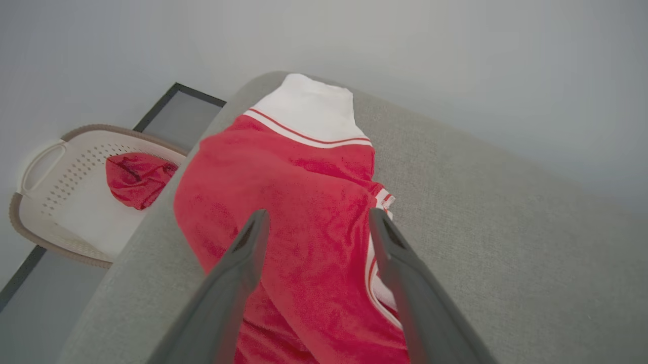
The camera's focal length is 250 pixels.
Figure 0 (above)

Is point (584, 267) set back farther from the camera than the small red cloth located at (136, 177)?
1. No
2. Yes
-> 1
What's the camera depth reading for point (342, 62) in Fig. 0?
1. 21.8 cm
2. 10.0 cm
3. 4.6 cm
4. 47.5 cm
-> 4
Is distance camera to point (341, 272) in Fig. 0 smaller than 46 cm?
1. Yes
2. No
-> 1
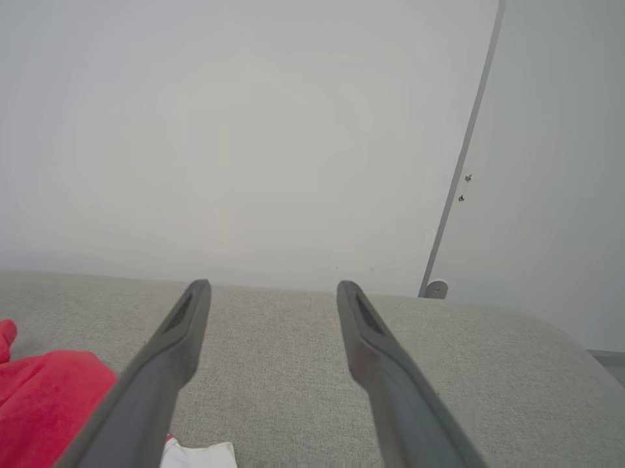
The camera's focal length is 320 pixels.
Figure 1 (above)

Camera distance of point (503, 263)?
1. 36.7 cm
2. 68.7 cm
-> 2
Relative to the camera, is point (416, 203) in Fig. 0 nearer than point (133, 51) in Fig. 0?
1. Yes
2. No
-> 1
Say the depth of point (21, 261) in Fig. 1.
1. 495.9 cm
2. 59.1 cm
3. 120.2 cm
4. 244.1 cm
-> 2
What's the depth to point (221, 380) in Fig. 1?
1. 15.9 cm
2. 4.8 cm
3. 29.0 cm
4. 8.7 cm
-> 3
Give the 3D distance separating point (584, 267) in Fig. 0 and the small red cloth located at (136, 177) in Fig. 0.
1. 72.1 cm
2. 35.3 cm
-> 1
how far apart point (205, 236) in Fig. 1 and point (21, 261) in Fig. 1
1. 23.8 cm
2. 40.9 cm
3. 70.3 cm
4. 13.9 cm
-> 2
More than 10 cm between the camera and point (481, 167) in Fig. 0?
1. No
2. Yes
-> 2
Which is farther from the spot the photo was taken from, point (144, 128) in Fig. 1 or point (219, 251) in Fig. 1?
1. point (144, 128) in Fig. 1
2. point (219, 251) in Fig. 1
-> 2
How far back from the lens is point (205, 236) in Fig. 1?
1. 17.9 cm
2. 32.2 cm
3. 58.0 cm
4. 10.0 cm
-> 3
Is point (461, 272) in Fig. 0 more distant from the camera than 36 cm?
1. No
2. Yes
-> 1
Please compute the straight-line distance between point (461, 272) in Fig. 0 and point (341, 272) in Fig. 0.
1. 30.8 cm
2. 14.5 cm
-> 2
